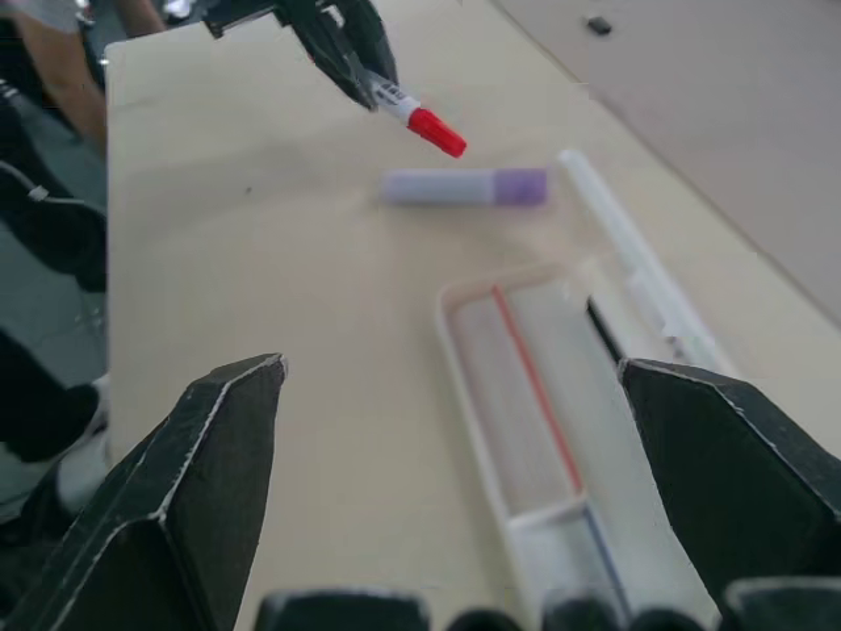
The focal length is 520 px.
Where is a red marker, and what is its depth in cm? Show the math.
Pixel: (392, 99)
Edges: (370, 81), (461, 153)
Span in pixels = √((461 - 370)² + (153 - 81)²) = 116 px
Physical span ≈ 6.0 cm
Distance from the camera = focal length × physical span / span in pixels = 520 × 6.0 / 116 = 26.9 cm
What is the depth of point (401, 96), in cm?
26.6
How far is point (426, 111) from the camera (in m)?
0.250
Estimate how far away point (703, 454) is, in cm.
7.6
